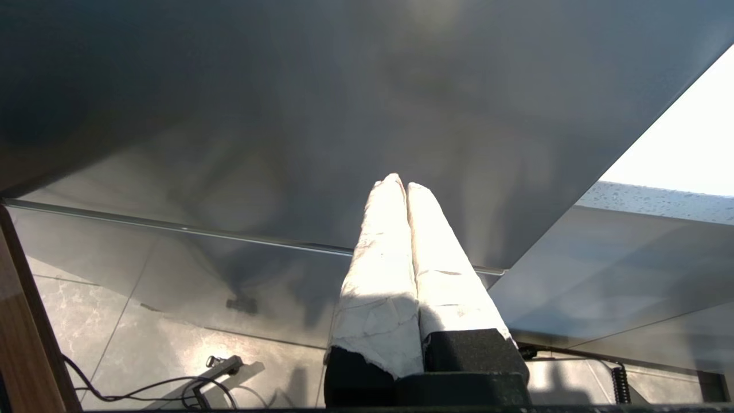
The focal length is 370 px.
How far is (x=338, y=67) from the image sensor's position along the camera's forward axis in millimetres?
180

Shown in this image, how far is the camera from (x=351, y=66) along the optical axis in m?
0.18

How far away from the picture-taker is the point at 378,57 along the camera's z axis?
0.17 metres

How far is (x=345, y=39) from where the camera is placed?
166mm
